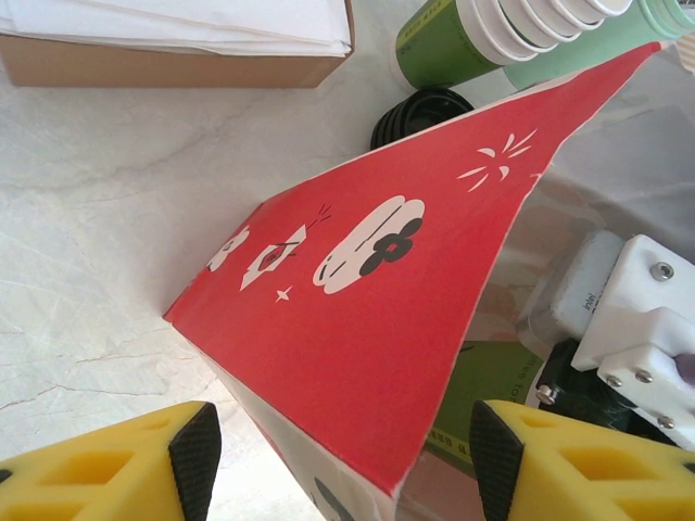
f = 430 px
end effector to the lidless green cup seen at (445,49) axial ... 29.8 centimeters
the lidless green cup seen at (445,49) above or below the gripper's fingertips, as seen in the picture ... Above
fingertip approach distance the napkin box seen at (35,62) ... 18.0 centimeters
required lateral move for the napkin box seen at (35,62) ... Left
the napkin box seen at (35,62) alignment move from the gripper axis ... Left: 16.3 centimeters; up: 6.9 centimeters
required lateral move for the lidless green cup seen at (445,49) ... Right
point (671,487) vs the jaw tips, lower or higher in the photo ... Lower
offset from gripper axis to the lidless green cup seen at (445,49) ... Right: 8.1 centimeters; up: 7.6 centimeters
